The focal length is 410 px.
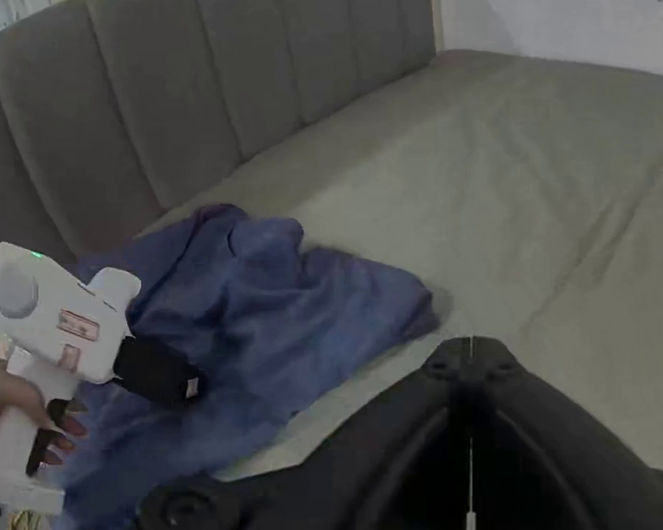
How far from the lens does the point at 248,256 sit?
45.4 cm

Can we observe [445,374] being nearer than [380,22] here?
Yes

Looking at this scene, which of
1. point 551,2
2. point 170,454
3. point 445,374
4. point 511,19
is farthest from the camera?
point 511,19

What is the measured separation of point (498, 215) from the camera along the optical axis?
0.44m

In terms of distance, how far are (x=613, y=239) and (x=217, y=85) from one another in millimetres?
603

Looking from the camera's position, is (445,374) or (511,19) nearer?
(445,374)

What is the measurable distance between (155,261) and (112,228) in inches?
5.06

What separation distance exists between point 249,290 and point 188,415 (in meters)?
0.14

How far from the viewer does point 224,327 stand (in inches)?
16.92

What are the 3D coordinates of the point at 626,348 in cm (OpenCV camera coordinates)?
(23.4, 8.3, 27.8)

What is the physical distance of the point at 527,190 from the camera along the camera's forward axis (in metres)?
0.46

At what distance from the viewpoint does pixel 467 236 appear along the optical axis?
0.43m

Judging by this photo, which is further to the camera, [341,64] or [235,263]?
[341,64]

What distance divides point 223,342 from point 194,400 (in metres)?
0.07

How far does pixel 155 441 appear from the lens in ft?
1.16

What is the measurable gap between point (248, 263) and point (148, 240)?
0.701 ft

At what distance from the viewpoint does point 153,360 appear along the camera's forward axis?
357 mm

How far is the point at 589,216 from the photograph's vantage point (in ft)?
1.30

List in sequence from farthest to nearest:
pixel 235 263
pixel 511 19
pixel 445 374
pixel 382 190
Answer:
pixel 511 19
pixel 382 190
pixel 235 263
pixel 445 374

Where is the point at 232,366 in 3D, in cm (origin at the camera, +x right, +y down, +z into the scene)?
(-9.8, 9.8, 39.6)

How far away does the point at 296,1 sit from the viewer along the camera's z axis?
0.63 meters

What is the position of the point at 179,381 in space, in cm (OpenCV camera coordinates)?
(-13.9, 10.6, 35.6)

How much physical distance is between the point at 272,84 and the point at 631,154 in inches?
23.59
